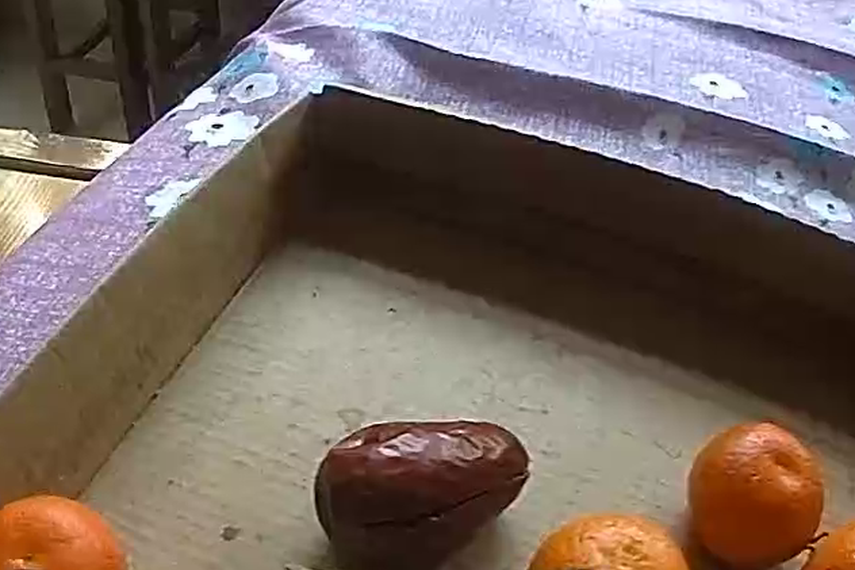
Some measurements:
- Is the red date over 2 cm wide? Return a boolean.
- True
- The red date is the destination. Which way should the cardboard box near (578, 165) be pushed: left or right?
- Left.
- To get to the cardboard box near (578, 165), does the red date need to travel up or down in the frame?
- Up.
